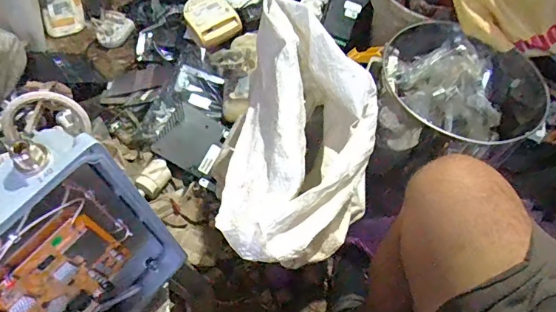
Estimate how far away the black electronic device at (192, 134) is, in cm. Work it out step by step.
Endpoints: (204, 113), (174, 164)
Physical size ≈ 14.8 cm
Size in pixels = √((204 − 174)² + (164 − 113)²) = 59 px
Focal length ≈ 410 px
Distance = focal length × physical size ÷ size in pixels = 410 × 14.8 ÷ 59 = 102.8 cm
